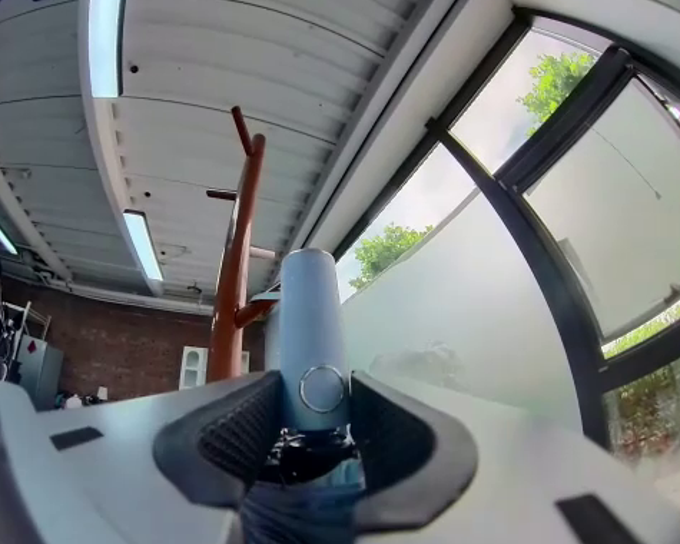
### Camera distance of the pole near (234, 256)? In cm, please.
23.6 cm.

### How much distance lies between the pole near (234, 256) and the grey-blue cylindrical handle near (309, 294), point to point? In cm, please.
17.2 cm.

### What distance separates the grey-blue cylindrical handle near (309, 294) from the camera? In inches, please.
4.2 in.

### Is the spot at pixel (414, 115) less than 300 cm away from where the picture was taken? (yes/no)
Yes.

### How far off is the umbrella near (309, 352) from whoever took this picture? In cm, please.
9.8 cm.

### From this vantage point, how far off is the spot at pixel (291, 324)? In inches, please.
4.0 in.

